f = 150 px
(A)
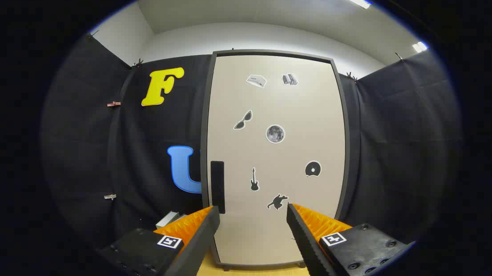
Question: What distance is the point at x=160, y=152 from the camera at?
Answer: The camera is separated from the point at x=160, y=152 by 73.6cm.

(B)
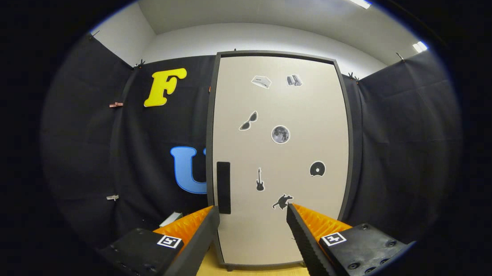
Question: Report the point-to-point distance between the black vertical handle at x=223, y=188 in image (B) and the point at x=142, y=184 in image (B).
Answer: The distance separating the black vertical handle at x=223, y=188 in image (B) and the point at x=142, y=184 in image (B) is roughly 72.2cm.

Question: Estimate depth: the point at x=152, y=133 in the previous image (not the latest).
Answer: Seen from the camera, the point at x=152, y=133 in the previous image (not the latest) lies at a depth of 73.8cm.

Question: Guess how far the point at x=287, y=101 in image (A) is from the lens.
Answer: The point at x=287, y=101 in image (A) lies at roughly 33.3cm from the camera.

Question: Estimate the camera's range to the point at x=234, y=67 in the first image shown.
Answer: The distance between the camera and the point at x=234, y=67 in the first image shown comes out to 35.3cm.

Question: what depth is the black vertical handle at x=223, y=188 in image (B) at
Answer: The distance between the camera and the black vertical handle at x=223, y=188 in image (B) comes out to 32.7cm.

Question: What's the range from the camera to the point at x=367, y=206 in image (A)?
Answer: In camera coordinates, the point at x=367, y=206 in image (A) has a depth of 66.2cm.

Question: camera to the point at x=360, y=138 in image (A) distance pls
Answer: The estimated depth of the point at x=360, y=138 in image (A) from the camera is 84.9cm.

